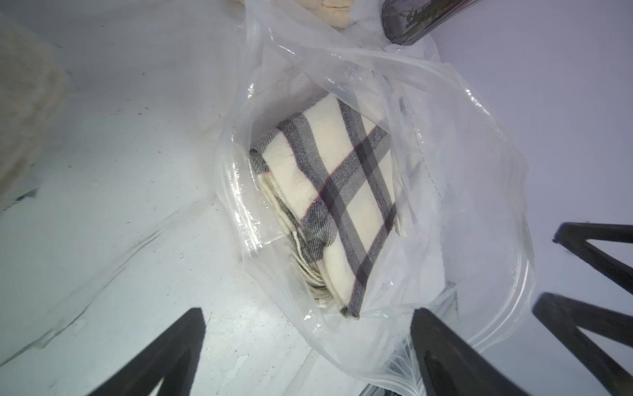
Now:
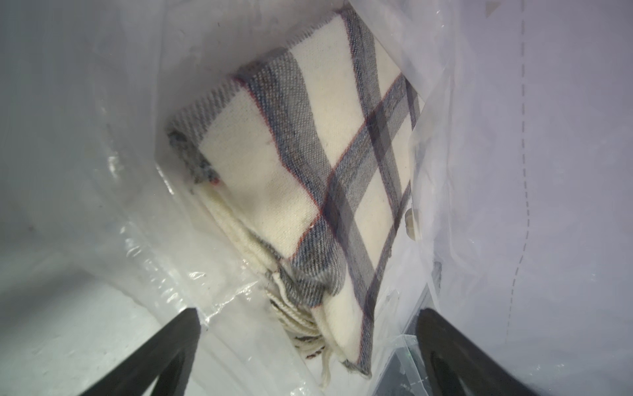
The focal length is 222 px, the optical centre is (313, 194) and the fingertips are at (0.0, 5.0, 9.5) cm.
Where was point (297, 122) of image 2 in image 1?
[307, 147]
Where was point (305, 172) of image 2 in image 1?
[311, 173]
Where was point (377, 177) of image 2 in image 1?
[366, 186]
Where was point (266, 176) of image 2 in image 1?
[290, 172]
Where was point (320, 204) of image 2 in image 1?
[319, 191]
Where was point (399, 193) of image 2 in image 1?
[388, 201]
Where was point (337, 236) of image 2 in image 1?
[330, 212]
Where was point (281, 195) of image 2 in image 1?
[297, 182]
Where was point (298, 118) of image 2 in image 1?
[307, 145]
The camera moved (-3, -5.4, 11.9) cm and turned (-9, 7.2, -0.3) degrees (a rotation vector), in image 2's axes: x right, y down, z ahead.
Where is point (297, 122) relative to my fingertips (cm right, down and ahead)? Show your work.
Match in image 1: (307, 147)
Lens distortion: small
With the camera's turn undone = (307, 147) rotated by (9, -7.2, 0.3) degrees = (278, 108)
Disparity in x = 278 - 297 = -19 px
Pixels from centre = 278 - 313 = -35 px
Depth = (focal length × move right - pixels from centre × move ahead) / disparity = (222 × (-3) - (-35) × 11.9) / (-19) = (-666 - (-416.5)) / (-19) = -249.5 / (-19) = 13.1 cm
Right of the camera ≈ -0.9 cm
Down from the camera ≈ -4.0 cm
From the fingertips = (right, down, depth) - fingertips = (-0.9, -4.0, 13.1) - (0.0, 5.0, 9.5) = (-0.9, -9.0, 3.6) cm
Is that point where the fingertips would close? no
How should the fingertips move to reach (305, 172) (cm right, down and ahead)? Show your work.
Match in image 1: (311, 173)
Lens distortion: small
With the camera's turn undone = (311, 173) rotated by (9, -7.2, 0.3) degrees = (283, 136)
Disparity in y = 136 - 172 = -36 px
Pixels from centre = 136 - 194 = -58 px
Depth = (focal length × move down - pixels from centre × move ahead) / disparity = (222 × (-5.4) - (-58) × 11.9) / (-36) = (-1198.8 - (-690.2)) / (-36) = -508.6 / (-36) = 14.1 cm
Right of the camera = (x - centre x) × depth / focal length = (305 - 313) × 14.1 / 222 = -0.5 cm
Down from the camera = (y - centre y) × depth / focal length = (172 - 194) × 14.1 / 222 = -1.4 cm
From the fingertips = (right, down, depth) - fingertips = (-0.5, -1.4, 14.1) - (0.0, 5.0, 9.5) = (-0.5, -6.4, 4.6) cm
Is that point where the fingertips would close? no
